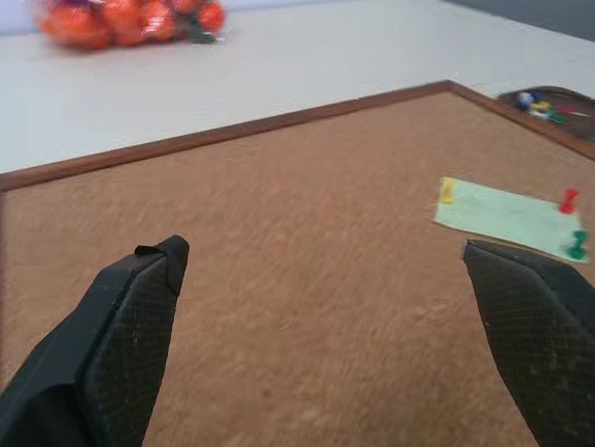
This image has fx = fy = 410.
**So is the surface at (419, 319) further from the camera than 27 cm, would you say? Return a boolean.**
false

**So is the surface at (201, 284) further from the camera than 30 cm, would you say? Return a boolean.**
false

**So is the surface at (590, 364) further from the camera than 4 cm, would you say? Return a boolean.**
true

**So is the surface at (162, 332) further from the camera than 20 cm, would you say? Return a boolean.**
false

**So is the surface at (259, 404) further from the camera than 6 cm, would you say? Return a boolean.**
true

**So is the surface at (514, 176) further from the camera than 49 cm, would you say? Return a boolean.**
false

